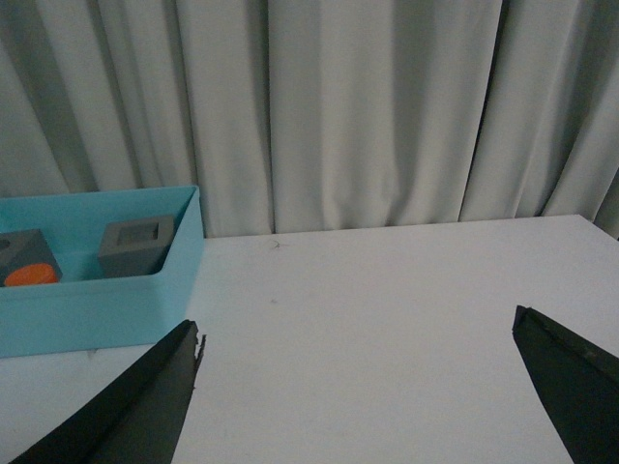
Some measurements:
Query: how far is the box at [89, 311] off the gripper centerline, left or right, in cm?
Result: It comes to 24.5cm to the left.
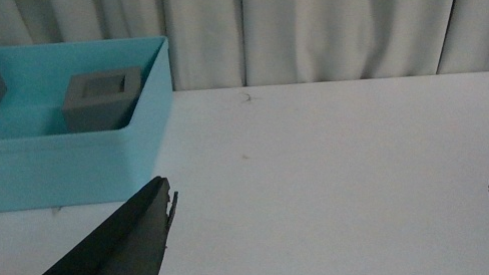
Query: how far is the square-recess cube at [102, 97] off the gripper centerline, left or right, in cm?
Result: It comes to 22.7cm to the left.
